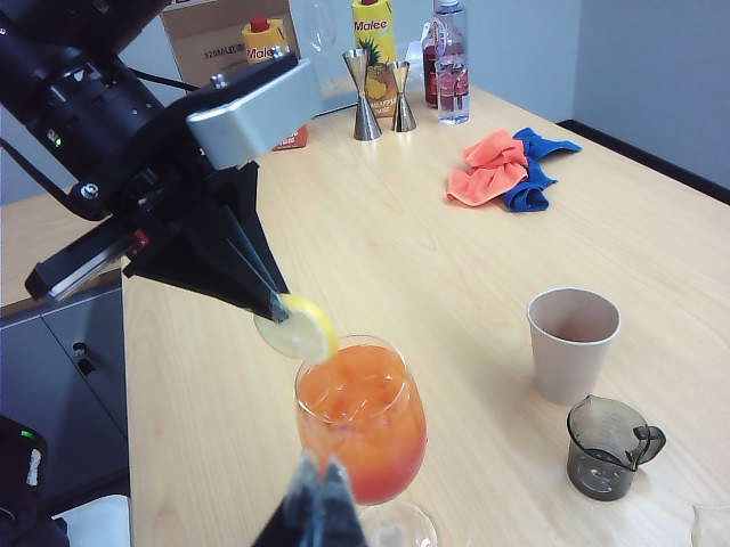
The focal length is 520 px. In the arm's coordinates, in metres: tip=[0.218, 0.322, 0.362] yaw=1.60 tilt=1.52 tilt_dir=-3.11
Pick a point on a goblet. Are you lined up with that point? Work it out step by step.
Goblet: pixel (362, 425)
Where the gripper would land if lowered straight down: below the image
Gap right in the image: about -0.012 m
Gap up in the image: about 0.122 m
Image right, in the arm's axes = (cos(yaw), sin(yaw)) = (cos(1.60), sin(1.60)) = (-0.029, 1.000)
Image up, in the arm's axes = (-sin(yaw), cos(yaw)) = (-1.000, -0.029)
Move = gap right * image right + gap up * image up = -0.012 * (-0.029, 1.000) + 0.122 * (-1.000, -0.029) = (-0.122, -0.016) m
New position = tip + move = (0.218, 0.322) + (-0.122, -0.016) = (0.096, 0.306) m
Distance to move = sqrt((-0.122)^2 + (-0.016)^2) = 0.123 m
Lined up (within 0.02 m)? 0.123 >= 0.02, so no
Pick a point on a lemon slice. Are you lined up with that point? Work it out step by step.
Lemon slice: pixel (299, 331)
Where the gripper would land if lowered straight down: below the image
Gap right in the image: about -0.046 m
Gap up in the image: about 0.165 m
Image right, in the arm's axes = (cos(yaw), sin(yaw)) = (cos(1.60), sin(1.60)) = (-0.029, 1.000)
Image up, in the arm's axes = (-sin(yaw), cos(yaw)) = (-1.000, -0.029)
Move = gap right * image right + gap up * image up = -0.046 * (-0.029, 1.000) + 0.165 * (-1.000, -0.029) = (-0.164, -0.051) m
New position = tip + move = (0.218, 0.322) + (-0.164, -0.051) = (0.054, 0.271) m
Distance to move = sqrt((-0.164)^2 + (-0.051)^2) = 0.172 m
Lined up (within 0.02 m)? 0.172 >= 0.02, so no
